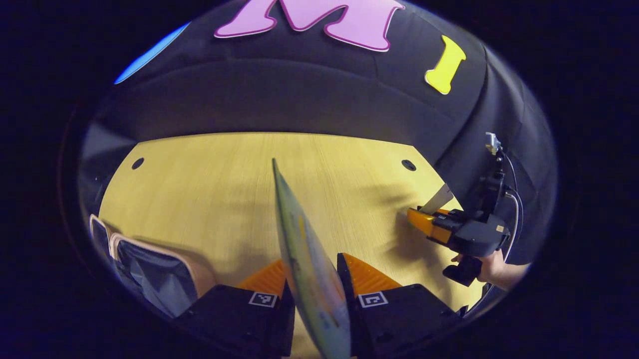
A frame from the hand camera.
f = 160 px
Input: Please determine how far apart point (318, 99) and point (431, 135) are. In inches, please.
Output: Around 17.3 in.
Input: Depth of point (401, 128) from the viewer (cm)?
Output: Around 43.9 cm.
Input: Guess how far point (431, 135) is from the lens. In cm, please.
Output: Around 46.5 cm.
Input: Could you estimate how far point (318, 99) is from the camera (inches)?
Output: Around 13.2 in.
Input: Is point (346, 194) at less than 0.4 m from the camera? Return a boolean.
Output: True
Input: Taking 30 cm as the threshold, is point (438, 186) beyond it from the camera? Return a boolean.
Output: True
